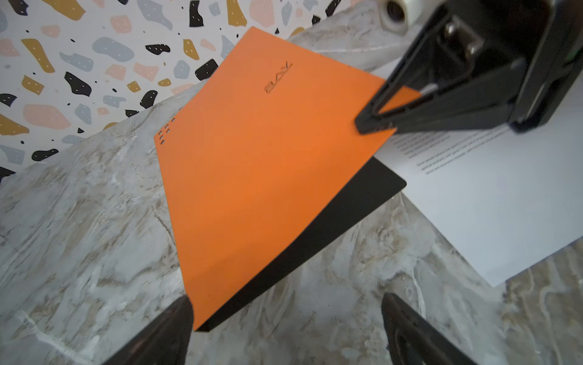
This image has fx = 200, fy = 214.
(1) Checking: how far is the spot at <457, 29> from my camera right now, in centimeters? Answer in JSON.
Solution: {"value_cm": 11.5}
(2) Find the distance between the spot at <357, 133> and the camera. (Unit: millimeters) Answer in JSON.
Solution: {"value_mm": 151}
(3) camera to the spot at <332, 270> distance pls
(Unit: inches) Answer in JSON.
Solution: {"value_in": 7.3}
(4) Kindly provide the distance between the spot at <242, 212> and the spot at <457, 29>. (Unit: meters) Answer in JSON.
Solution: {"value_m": 0.181}
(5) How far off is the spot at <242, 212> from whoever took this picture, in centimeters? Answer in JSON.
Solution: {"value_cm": 17.9}
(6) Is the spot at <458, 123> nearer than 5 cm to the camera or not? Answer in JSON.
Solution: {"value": false}
